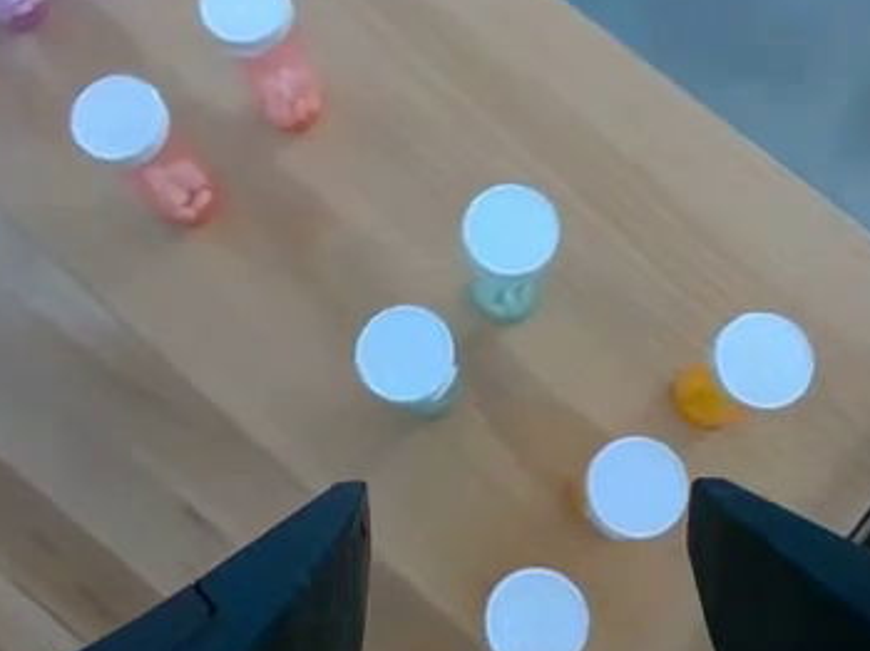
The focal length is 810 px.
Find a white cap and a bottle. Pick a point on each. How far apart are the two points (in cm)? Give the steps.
White cap: pixel (761, 344), depth: about 21.3 cm
Bottle: pixel (120, 110), depth: about 22.9 cm
Offset in the image plane: about 18.9 cm
Depth offset = 22.9 - 21.3 = 1.6 cm
Straight-line distance = sqrt(offset in the image plane^2 + depth offset^2) = sqrt(18.9^2 + 1.6^2) = 19.0 cm
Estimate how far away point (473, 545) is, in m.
0.267
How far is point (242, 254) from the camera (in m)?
0.284
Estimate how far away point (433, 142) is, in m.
0.289
